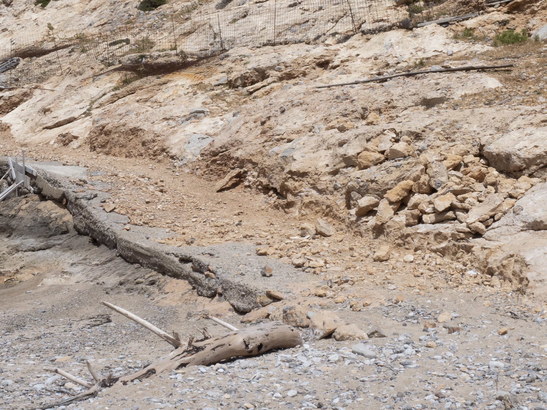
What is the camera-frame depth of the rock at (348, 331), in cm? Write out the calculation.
Opposite edges: (332, 335), (367, 334)
Real size parallel to the image plane ~ 22.3 cm
Size in the image = sqrt((367 - 332)**2 + (335 - 334)**2) = 35 px
Focal length ~ 1060 px
Depth = focal length * real size / size in the image = 1060 * 22.3 / 35 = 675.4 cm
